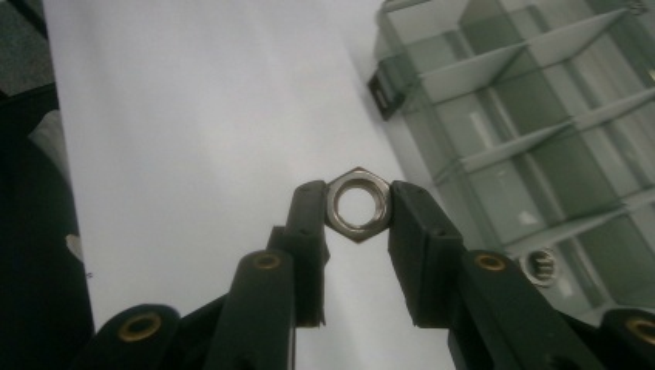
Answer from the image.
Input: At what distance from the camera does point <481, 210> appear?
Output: about 15.2 centimetres
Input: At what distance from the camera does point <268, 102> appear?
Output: about 21.1 centimetres
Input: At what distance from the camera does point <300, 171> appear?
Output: about 19.9 centimetres
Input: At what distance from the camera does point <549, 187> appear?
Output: about 19.6 centimetres
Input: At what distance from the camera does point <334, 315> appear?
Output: about 17.9 centimetres
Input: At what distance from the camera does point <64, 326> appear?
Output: about 21.2 centimetres
